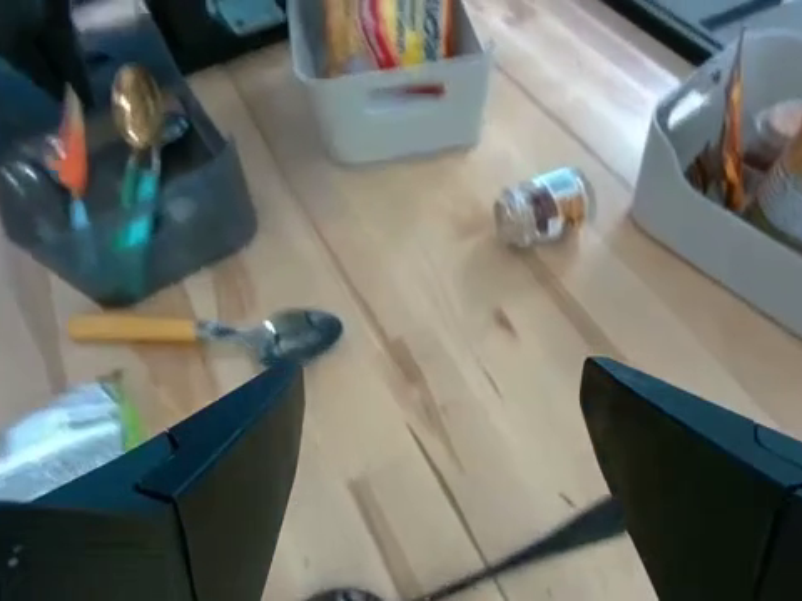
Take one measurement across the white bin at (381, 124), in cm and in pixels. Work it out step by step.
True span ~ 12.5 cm
Opposite edges: (301, 81), (487, 81)
Span in the image = 487 - 301 = 186 px
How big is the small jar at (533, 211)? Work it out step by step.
True span ~ 6.2 cm
Opposite edges: (497, 224), (592, 192)
Span in the image = sqrt((592 - 497)**2 + (224 - 192)**2) = 100 px
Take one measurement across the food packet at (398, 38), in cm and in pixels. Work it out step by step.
True span ~ 9.9 cm
Opposite edges: (326, 38), (450, 38)
Span in the image = 450 - 326 = 124 px
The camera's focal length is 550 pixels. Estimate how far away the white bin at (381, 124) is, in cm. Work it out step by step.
Distance from the camera = focal length * true span / span in the image = 550 * 12.5 / 186 = 37.0 cm
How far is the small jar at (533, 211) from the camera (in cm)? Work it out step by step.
Distance from the camera = focal length * true span / span in the image = 550 * 6.2 / 100 = 34.1 cm
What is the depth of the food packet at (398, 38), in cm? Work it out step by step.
Distance from the camera = focal length * true span / span in the image = 550 * 9.9 / 124 = 43.9 cm
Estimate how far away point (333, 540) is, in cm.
27.7
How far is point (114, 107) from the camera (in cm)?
42.2
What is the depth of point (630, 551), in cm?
26.3
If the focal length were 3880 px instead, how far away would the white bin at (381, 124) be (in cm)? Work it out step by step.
Distance from the camera = focal length * true span / span in the image = 3880 * 12.5 / 186 = 260.8 cm
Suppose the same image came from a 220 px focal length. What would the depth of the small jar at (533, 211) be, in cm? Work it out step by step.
Distance from the camera = focal length * true span / span in the image = 220 * 6.2 / 100 = 13.6 cm
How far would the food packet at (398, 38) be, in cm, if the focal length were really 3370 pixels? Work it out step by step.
Distance from the camera = focal length * true span / span in the image = 3370 * 9.9 / 124 = 269.1 cm
